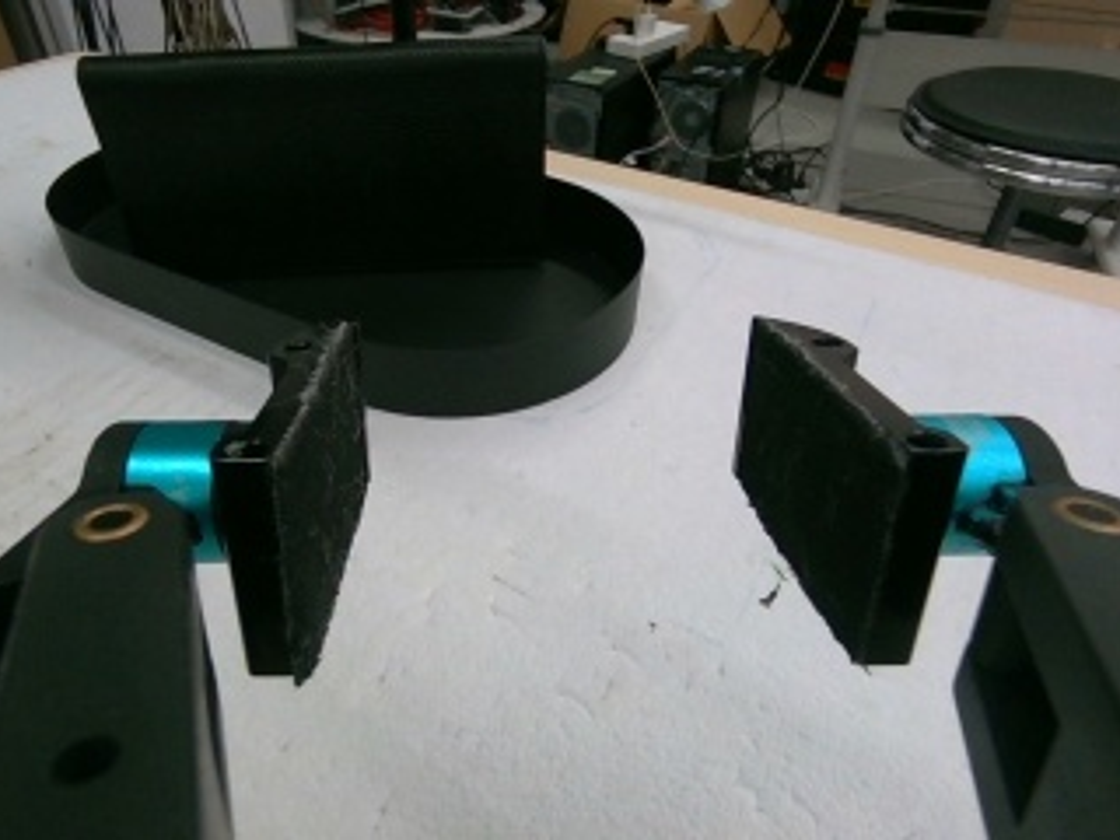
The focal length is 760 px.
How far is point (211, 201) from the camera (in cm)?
33.0
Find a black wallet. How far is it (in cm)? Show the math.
Pixel: (309, 159)
Edge pixels: (107, 170), (540, 151)
Span in pixels = √((540 - 107)² + (170 - 151)²) = 433 px
True span ≈ 18.4 cm
Depth = focal length × true span / span in pixels = 760 × 18.4 / 433 = 32.3 cm
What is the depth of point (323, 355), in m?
0.103
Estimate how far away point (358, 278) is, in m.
0.351
